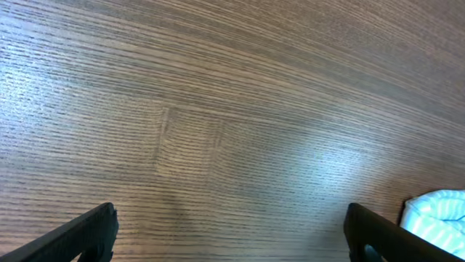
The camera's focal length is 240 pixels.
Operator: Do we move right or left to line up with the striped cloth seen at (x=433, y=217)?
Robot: right
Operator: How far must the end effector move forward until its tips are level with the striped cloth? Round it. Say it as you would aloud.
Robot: nine centimetres
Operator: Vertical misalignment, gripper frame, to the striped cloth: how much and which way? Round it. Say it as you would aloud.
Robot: down by ten centimetres
